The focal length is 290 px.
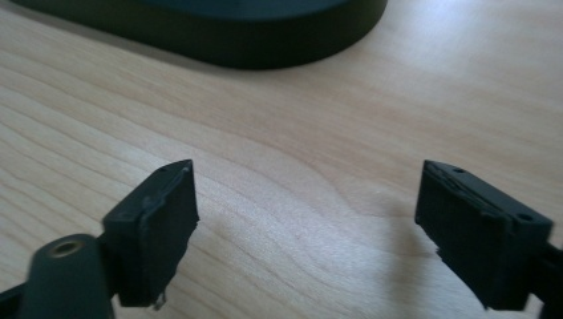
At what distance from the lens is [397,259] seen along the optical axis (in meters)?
0.10

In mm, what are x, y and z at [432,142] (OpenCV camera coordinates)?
(66, -7, 125)

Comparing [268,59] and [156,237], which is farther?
[268,59]

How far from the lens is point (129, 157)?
0.13 m

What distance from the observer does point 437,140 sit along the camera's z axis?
12.6 centimetres

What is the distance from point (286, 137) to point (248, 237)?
0.05 metres

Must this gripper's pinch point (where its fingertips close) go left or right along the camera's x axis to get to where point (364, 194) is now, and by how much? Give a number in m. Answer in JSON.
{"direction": "right", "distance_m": 0.025}

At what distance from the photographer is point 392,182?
0.386 ft

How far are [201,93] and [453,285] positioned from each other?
0.439ft

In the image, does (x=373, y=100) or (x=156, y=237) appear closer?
(x=156, y=237)

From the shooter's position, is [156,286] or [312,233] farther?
[312,233]

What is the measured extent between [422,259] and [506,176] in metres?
0.05

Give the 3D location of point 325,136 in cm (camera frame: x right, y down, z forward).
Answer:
(2.0, -1.0, 13.0)

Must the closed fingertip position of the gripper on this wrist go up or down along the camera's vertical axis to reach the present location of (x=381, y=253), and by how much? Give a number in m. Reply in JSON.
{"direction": "down", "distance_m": 0.028}

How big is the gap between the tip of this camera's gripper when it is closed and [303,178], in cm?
0.8

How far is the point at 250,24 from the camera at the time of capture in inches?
4.96

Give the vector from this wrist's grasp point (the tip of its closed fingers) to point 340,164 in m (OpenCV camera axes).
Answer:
(0.016, -0.004, 0.010)

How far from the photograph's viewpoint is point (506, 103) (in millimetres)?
133

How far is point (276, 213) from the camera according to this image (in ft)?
0.37

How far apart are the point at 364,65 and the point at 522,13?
9.8cm

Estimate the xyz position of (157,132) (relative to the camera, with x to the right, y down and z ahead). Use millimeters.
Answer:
(-58, -13, 135)

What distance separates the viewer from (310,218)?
0.11 meters

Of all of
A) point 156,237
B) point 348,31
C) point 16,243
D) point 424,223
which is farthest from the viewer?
point 348,31

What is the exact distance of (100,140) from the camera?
135 mm

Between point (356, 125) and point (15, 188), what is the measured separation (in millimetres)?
153

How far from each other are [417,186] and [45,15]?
239 mm

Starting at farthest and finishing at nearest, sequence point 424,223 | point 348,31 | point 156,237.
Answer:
point 348,31
point 424,223
point 156,237
